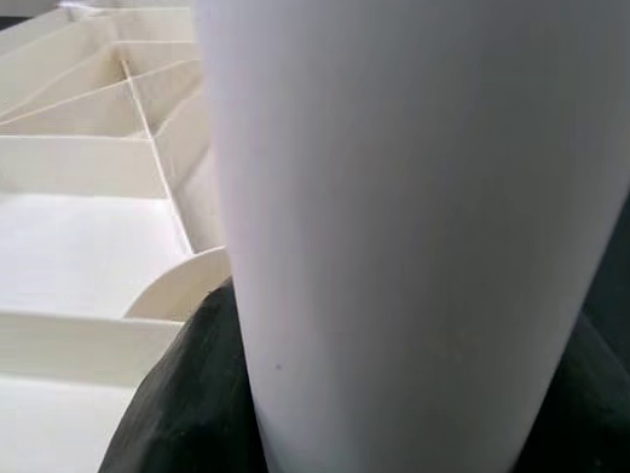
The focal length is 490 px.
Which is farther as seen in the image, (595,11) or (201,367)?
(201,367)

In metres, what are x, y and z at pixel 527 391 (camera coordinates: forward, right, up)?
(0.055, 0.024, -0.018)

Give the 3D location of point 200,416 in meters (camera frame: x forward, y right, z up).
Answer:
(0.056, -0.013, -0.020)

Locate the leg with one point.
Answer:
(423, 212)

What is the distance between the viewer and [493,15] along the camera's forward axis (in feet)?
0.128

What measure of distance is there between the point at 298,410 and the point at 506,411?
0.93 inches

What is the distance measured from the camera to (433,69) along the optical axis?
41 mm

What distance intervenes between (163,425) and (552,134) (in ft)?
0.167

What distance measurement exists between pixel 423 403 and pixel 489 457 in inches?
0.51

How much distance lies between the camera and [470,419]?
2.10 inches

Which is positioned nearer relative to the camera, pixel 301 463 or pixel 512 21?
pixel 512 21

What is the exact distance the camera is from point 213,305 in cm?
7.1

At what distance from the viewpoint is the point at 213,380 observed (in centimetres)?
5.9

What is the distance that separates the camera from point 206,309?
0.232 ft

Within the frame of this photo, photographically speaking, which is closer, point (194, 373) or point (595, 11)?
point (595, 11)

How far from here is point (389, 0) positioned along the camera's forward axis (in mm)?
39

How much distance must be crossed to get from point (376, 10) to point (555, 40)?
0.051 feet

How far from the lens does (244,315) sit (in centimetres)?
5.7
